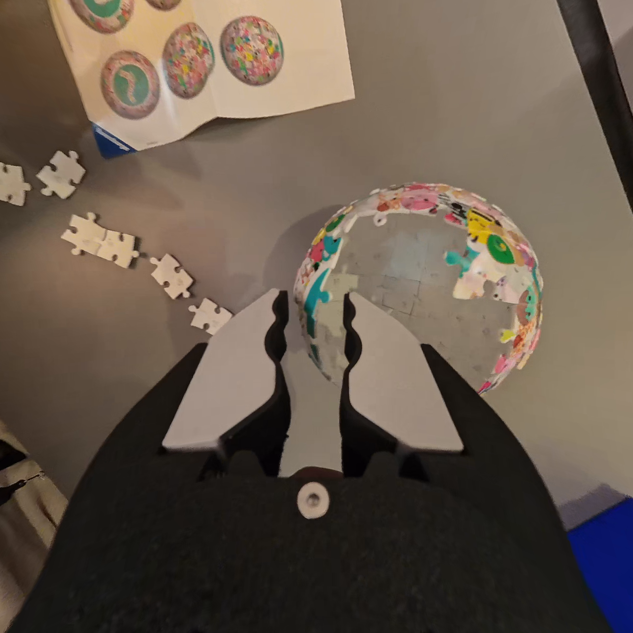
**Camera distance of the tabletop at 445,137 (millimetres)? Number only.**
208

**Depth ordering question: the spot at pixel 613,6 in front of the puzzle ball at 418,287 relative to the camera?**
No

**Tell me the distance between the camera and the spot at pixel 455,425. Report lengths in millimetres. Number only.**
67

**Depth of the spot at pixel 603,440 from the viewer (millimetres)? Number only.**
250

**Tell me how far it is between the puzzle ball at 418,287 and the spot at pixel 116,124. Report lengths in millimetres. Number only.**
263

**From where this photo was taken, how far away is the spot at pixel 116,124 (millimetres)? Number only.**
209

